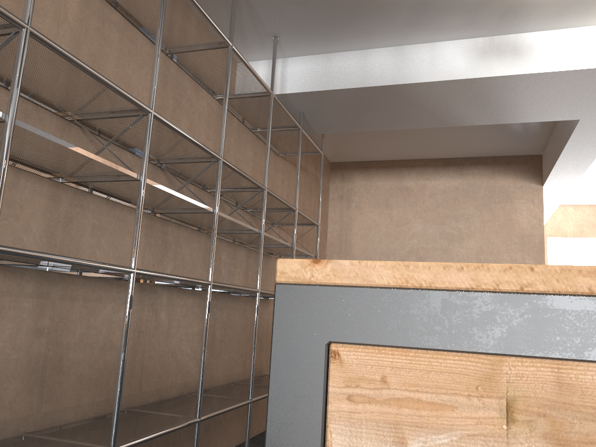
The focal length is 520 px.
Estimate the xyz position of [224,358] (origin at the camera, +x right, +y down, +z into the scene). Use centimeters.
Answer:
(-46, 85, 324)

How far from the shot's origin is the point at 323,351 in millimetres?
479

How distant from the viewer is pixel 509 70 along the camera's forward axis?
9.39 feet

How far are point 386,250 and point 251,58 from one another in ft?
9.02

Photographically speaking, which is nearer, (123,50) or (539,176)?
(123,50)

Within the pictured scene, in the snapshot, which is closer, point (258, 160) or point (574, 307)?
point (574, 307)

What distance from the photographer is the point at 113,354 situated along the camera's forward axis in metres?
2.22

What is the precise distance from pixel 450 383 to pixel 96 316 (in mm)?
1948

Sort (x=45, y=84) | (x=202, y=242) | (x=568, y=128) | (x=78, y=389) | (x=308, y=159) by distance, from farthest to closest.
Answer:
(x=308, y=159) > (x=568, y=128) > (x=202, y=242) > (x=78, y=389) > (x=45, y=84)

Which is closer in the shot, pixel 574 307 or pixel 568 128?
pixel 574 307

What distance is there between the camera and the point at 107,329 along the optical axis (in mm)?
2182

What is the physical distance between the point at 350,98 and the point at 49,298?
7.07 feet

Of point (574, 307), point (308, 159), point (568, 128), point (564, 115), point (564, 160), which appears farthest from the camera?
point (308, 159)

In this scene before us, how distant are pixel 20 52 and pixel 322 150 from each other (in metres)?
2.89

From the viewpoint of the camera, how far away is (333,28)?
9.66ft

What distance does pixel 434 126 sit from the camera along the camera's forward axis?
3668 millimetres

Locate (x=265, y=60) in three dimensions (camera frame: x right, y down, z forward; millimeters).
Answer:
(-214, -1050, 3354)

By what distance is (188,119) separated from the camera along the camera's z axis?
2.82 meters

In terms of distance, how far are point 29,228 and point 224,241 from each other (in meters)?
1.52

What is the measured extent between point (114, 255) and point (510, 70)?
90.1 inches

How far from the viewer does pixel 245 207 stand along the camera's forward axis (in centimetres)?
348

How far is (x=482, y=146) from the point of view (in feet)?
16.3

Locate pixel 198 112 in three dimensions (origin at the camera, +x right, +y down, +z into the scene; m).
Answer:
(-0.56, -0.63, 2.92)
